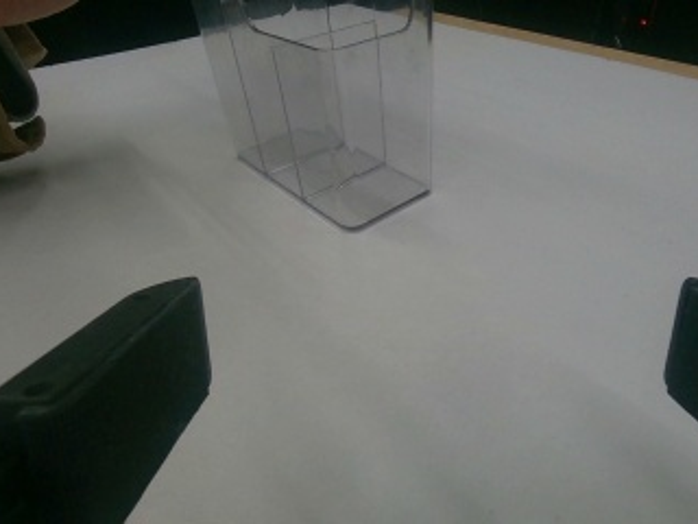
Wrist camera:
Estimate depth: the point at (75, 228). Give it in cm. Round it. about 26 cm
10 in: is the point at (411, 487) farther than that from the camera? no
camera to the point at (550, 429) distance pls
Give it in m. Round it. about 0.14 m
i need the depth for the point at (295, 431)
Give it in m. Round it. about 0.15 m
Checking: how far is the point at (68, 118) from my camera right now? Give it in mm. about 388 mm
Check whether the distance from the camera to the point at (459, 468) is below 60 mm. no
